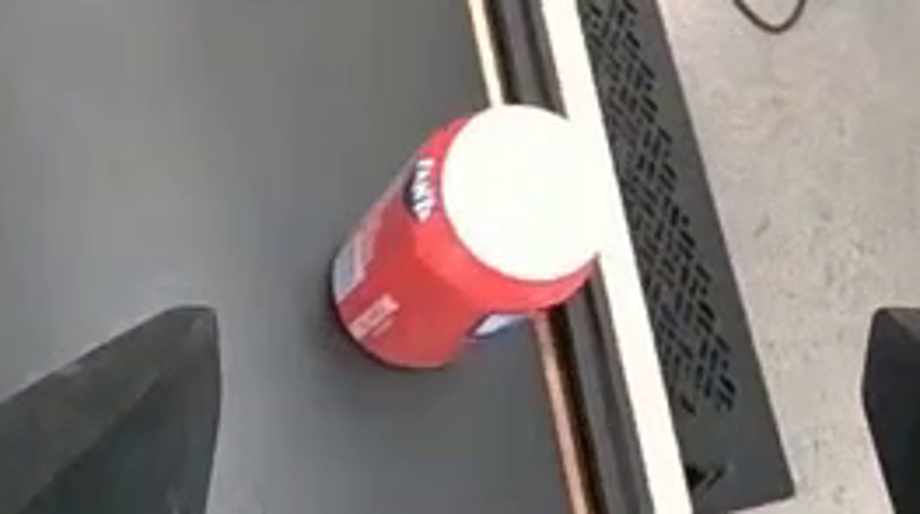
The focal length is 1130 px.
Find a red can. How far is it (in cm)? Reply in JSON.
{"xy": [466, 253], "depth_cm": 32.9}
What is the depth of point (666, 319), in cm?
80.1
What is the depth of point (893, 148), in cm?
166.6
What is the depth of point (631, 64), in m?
0.861
